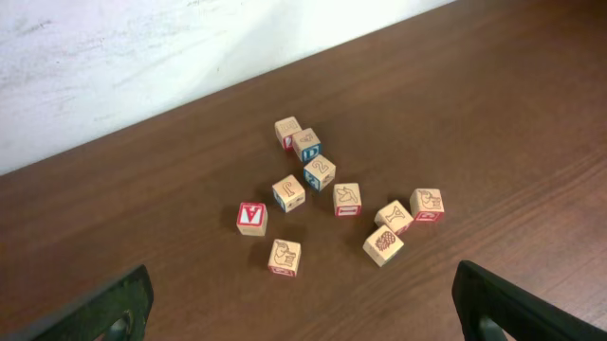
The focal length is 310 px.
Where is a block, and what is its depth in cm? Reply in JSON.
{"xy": [285, 255], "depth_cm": 33.7}
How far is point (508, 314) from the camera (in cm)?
7.0
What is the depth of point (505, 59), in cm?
55.7
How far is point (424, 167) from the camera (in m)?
0.432
